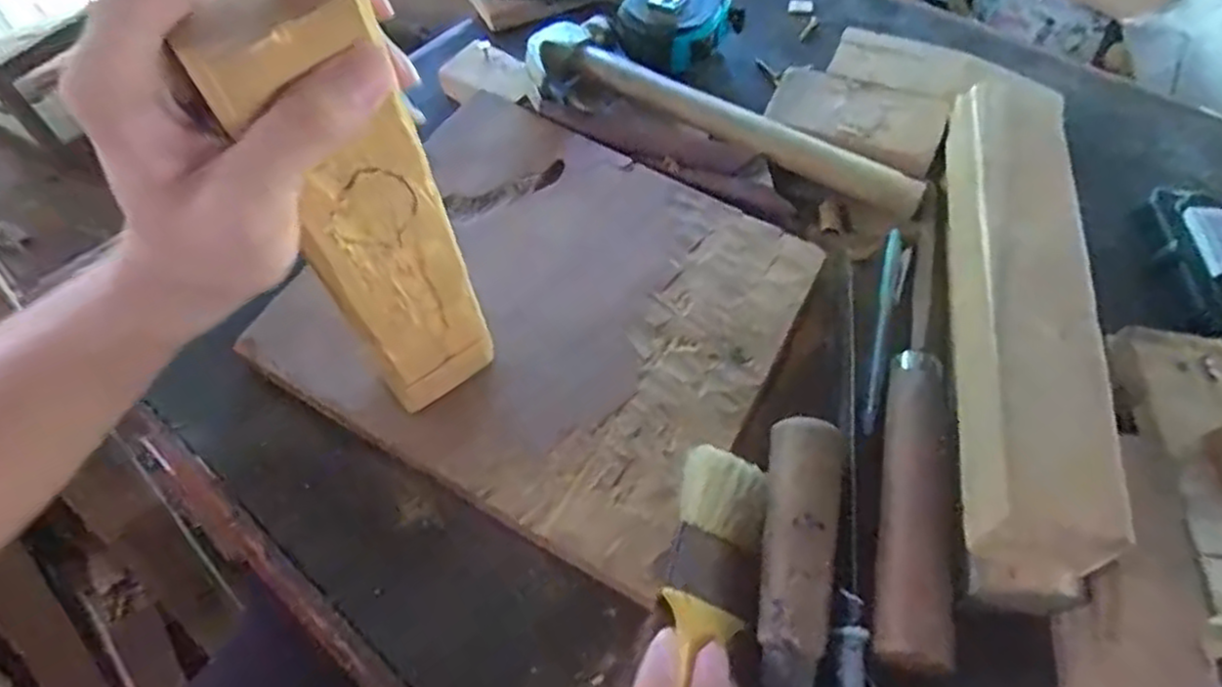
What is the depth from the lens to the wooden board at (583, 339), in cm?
40.5
